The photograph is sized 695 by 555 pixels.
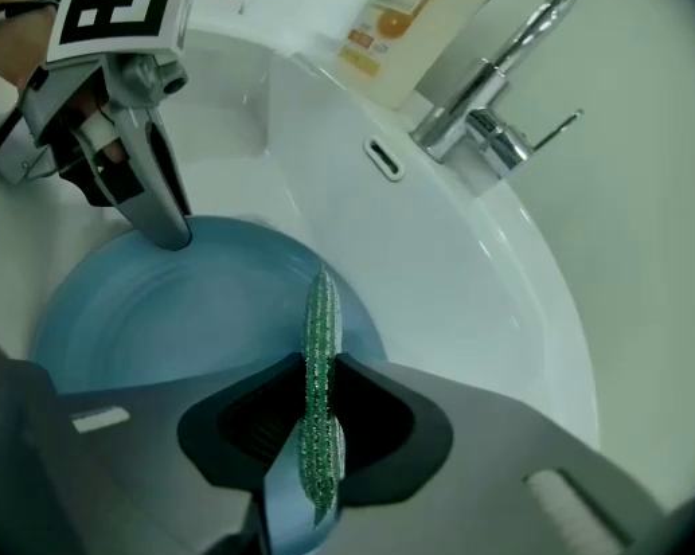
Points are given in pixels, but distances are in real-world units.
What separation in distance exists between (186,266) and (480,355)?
237mm

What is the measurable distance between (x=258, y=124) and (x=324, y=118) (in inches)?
5.15

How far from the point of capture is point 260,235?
16.0 cm

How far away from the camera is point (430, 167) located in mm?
155

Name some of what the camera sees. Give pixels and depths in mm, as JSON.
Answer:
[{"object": "green scrubber", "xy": [320, 315], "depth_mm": 113}]

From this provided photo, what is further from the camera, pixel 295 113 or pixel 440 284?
pixel 295 113

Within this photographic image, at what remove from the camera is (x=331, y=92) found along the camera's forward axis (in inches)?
6.68

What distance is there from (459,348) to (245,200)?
0.251 m

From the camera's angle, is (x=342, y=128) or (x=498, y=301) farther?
(x=342, y=128)

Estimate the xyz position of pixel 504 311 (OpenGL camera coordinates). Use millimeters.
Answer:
(119, -27, -136)

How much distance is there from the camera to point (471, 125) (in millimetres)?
141

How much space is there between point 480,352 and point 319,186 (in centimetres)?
21.6

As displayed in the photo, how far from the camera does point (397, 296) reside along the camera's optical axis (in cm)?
17.6

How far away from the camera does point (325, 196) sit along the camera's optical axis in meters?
0.200

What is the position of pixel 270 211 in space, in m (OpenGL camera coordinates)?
(-0.084, 0.073, -0.207)

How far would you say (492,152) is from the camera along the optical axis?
0.140m

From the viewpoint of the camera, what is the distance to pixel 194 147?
6.97 inches

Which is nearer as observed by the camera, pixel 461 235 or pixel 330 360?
pixel 330 360
